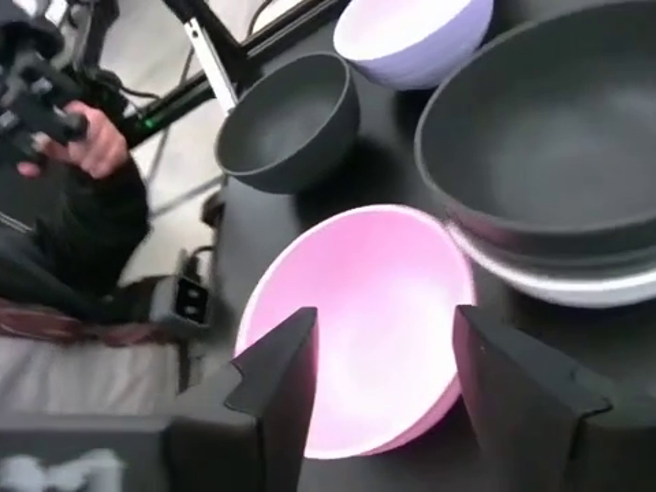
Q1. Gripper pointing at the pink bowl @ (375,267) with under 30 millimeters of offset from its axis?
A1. no

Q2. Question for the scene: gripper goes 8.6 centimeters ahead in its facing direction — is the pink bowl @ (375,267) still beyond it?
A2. yes

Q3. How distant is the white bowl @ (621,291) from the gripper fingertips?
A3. Something like 123 millimeters.

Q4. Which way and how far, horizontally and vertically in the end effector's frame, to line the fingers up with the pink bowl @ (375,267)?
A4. The in-plane displacement from the gripper axis to the pink bowl @ (375,267) amounts to 12 millimeters right and 65 millimeters down.

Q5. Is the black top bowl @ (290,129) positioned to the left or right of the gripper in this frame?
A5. Left, no doubt.

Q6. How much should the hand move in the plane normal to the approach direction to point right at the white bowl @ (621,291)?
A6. It's 102 millimeters right and 22 millimeters down in the gripper's frame.

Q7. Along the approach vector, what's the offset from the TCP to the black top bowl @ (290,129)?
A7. Around 374 millimeters to go.

